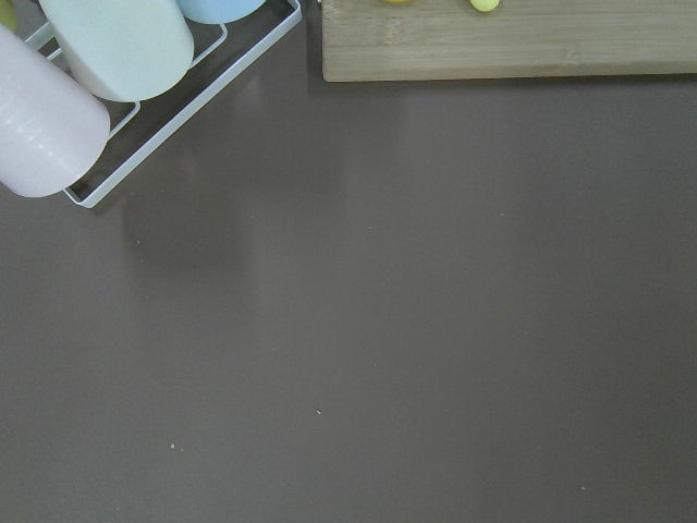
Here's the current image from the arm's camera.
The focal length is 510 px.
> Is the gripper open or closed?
The gripper can't be seen in this photo, so I can't tell.
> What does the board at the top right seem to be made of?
It seems to be made of wood.
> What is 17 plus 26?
43
> Distance of the cup rack at pixel x=194, y=107 from the lens?
About 39.0 centimetres
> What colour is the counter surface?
The surface is dark grey.
